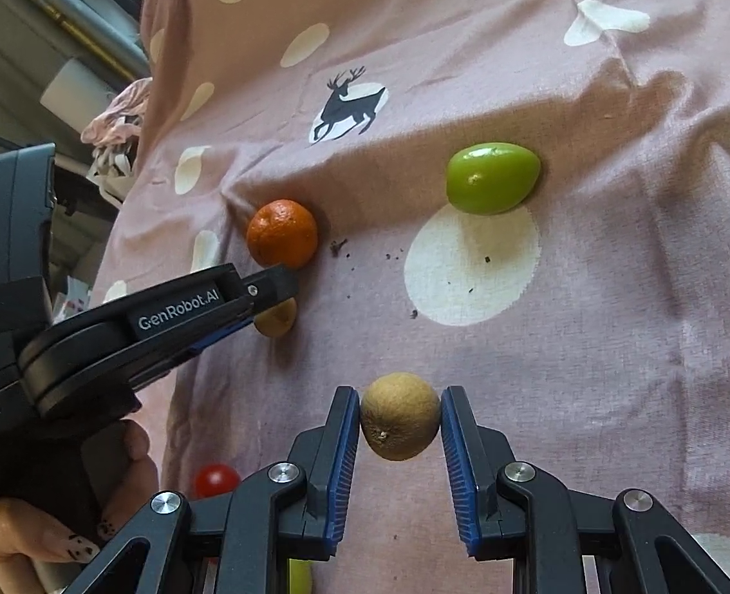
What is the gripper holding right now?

A round, brownish-yellow fruit

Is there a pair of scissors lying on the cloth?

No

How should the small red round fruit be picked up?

Grip it gently, since it looks like a cherry tomato and could burst or roll away if squeezed.

How far is the yellow-green fruit at (300, 589) away from the green fruit at (491, 178), in cm? Reply in plain English.

19.8cm

